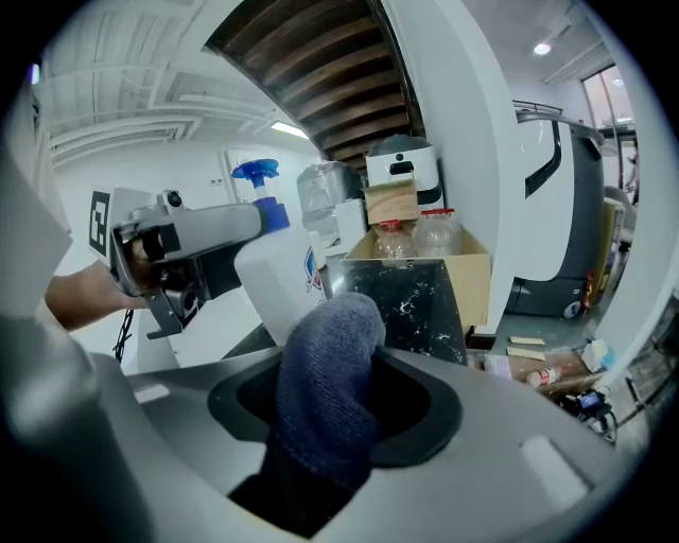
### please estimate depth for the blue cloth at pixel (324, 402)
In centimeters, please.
6.3 centimeters

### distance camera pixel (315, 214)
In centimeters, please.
148.9 centimeters

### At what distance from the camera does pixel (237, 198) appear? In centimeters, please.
216.1 centimeters

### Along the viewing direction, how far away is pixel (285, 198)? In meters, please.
2.993 meters

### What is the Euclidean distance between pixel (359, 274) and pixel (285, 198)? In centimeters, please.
316.5 centimeters

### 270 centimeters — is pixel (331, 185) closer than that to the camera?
Yes

